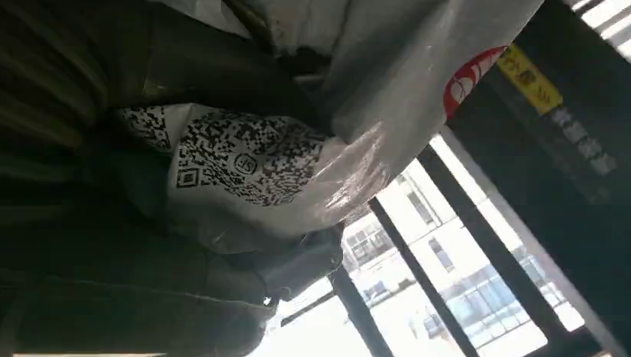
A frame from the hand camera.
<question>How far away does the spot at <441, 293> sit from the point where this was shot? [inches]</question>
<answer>99.0 in.</answer>
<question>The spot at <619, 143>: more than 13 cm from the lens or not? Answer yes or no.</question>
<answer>Yes.</answer>
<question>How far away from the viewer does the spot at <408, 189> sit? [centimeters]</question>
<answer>275.0 cm.</answer>
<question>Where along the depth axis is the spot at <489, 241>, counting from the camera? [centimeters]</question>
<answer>252.9 cm.</answer>
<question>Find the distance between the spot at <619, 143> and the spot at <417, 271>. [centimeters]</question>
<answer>249.2 cm.</answer>
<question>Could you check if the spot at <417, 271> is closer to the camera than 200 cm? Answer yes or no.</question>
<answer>No.</answer>
